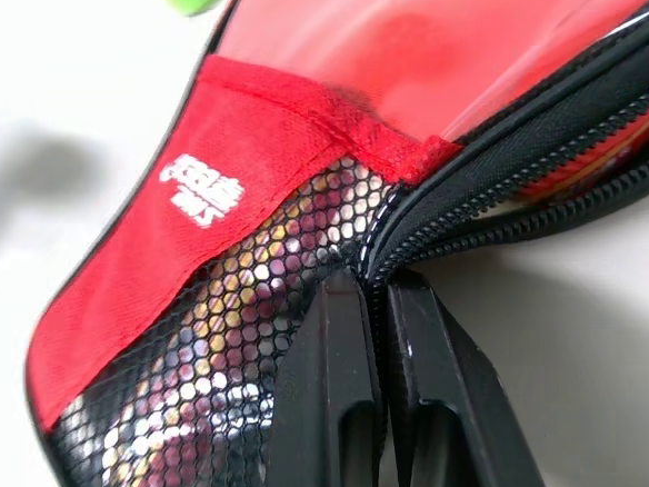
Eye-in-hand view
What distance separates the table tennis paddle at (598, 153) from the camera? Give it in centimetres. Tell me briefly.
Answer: The range from the camera to the table tennis paddle at (598, 153) is 7.4cm.
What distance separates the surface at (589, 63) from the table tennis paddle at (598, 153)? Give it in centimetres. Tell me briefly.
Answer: From the surface at (589, 63) to the table tennis paddle at (598, 153) it is 1.5cm.
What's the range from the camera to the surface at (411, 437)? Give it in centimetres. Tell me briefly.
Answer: The camera sees the surface at (411, 437) at a depth of 6.4cm.
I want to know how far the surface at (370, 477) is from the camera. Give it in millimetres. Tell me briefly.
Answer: The surface at (370, 477) has a depth from the camera of 63mm.
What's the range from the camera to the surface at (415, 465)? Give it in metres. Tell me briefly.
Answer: In this image, the depth of the surface at (415, 465) is roughly 0.065m.
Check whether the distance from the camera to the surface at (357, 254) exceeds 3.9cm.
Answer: Yep.
